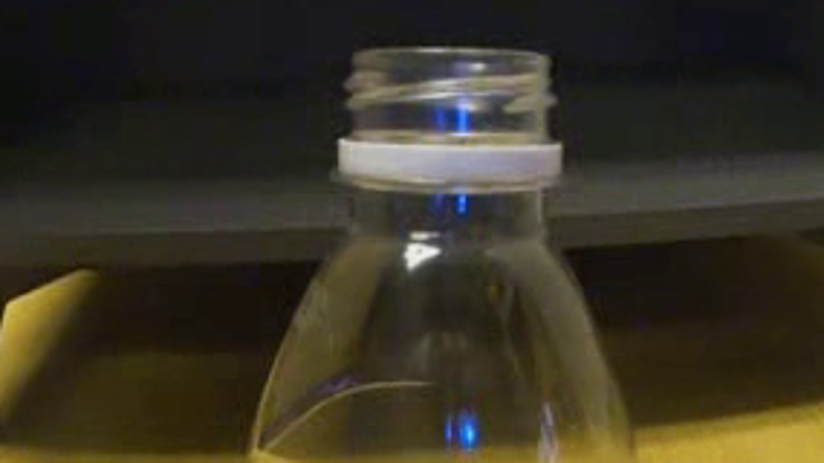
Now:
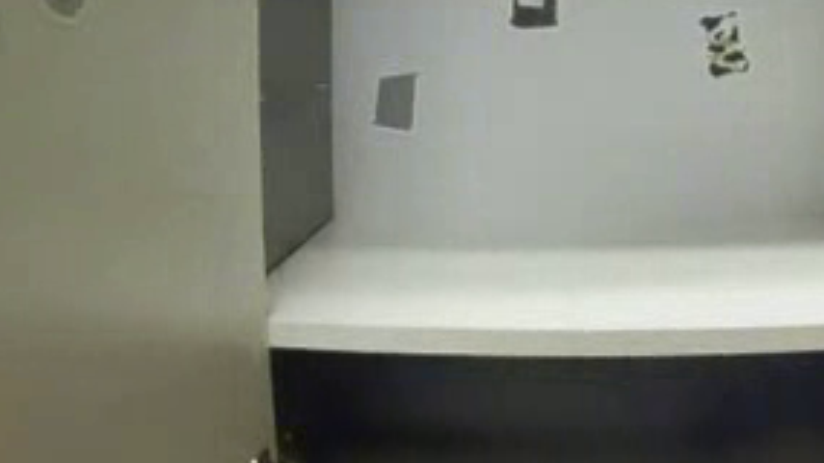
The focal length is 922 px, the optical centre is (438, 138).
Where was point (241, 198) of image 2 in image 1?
out of view
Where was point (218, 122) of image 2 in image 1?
out of view
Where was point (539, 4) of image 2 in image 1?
out of view
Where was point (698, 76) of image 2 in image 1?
out of view
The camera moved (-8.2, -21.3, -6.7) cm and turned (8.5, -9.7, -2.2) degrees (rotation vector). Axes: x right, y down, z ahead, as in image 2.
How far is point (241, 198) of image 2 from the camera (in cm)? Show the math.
Match in image 1: out of view, so can't triangulate
Estimated depth ≈ 38.6 cm
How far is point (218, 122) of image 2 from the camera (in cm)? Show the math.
Match in image 1: out of view, so can't triangulate
Estimated depth ≈ 36.1 cm
